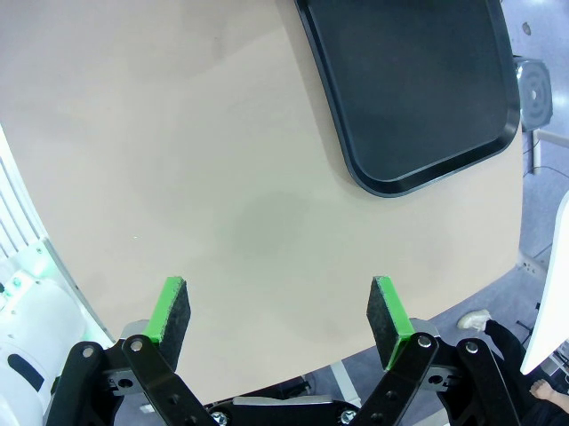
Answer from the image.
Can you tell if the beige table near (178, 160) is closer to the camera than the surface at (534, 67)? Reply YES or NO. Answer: YES.
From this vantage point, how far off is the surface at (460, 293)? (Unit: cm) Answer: Depth: 43.3 cm.
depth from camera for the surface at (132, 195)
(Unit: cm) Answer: About 28.3 cm.
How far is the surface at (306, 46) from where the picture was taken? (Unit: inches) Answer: Maybe 10.5 in.
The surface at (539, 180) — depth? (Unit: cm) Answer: Maybe 149.4 cm.
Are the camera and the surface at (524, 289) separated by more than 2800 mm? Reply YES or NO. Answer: NO.
